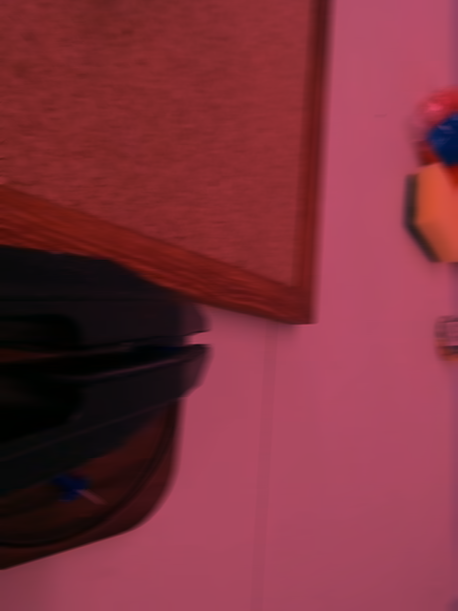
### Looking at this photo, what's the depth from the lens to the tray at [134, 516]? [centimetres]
about 13.7 centimeters

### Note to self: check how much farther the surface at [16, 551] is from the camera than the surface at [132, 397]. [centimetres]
about 4.5 centimeters

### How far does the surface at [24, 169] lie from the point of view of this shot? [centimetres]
about 11.2 centimeters

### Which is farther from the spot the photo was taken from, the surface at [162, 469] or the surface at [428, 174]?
the surface at [428, 174]

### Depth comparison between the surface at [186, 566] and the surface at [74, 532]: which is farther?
the surface at [186, 566]

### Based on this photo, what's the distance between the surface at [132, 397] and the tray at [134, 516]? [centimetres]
about 9.7 centimeters

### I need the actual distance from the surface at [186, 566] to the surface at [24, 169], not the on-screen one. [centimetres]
about 17.4 centimeters

